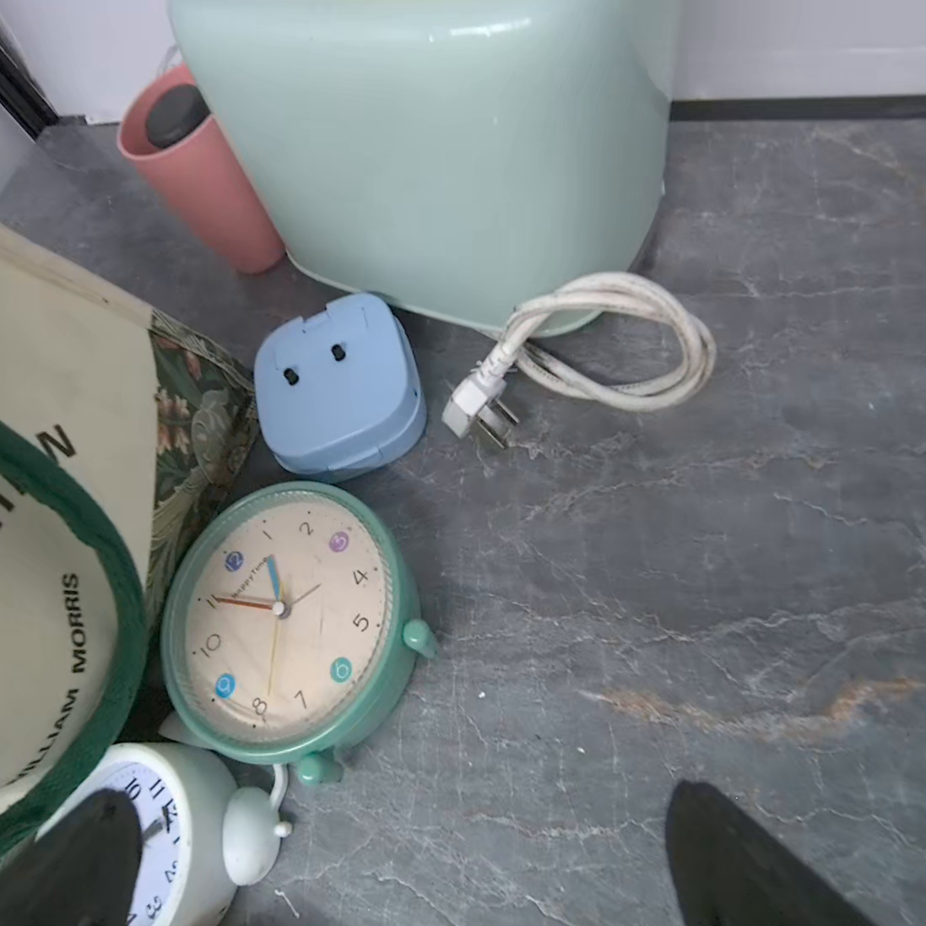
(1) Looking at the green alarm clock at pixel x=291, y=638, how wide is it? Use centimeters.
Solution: I'd estimate 12.7 cm.
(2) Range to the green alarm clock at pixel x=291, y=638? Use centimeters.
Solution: Around 25.8 cm.
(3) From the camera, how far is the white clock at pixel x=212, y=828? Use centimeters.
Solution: Approximately 24.7 cm.
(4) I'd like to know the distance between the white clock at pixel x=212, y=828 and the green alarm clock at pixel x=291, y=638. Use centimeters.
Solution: ~8.2 cm
